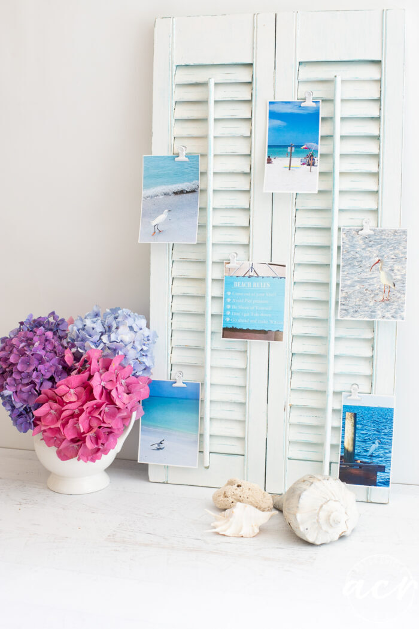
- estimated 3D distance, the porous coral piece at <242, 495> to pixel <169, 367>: 0.3m
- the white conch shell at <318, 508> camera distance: 1.3m
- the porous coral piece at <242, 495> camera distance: 1.4m
